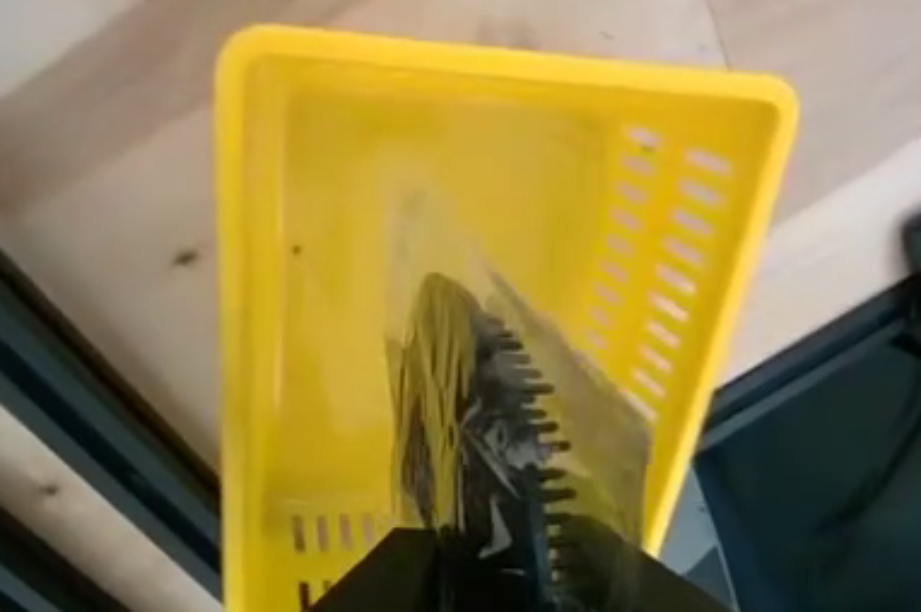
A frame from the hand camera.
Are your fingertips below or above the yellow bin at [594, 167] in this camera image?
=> In the camera image, the fingertips are below the yellow bin at [594, 167].
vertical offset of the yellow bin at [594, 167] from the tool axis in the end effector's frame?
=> Move the gripper 4.4 centimeters up.
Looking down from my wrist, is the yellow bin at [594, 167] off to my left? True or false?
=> false
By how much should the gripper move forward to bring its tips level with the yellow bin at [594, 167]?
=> Something like 13.1 centimeters.
